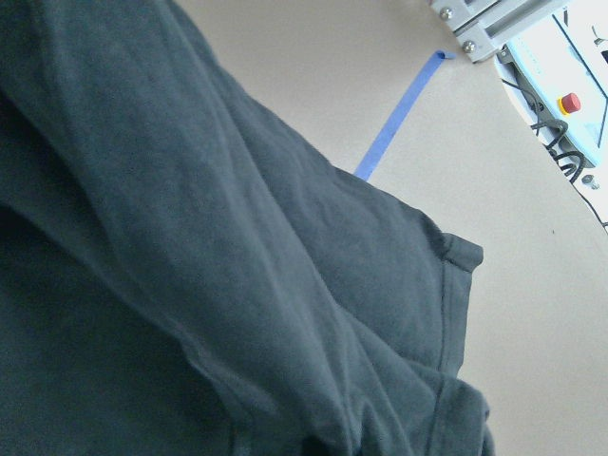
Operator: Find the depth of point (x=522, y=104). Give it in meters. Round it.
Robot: About 0.66 m
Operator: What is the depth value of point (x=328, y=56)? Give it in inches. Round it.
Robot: About 11 in
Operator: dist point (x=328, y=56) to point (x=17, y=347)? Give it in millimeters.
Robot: About 224 mm
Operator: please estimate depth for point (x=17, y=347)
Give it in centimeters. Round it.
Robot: About 14 cm
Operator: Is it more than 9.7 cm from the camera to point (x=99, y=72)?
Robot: Yes
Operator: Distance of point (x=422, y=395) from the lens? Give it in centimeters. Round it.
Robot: About 21 cm
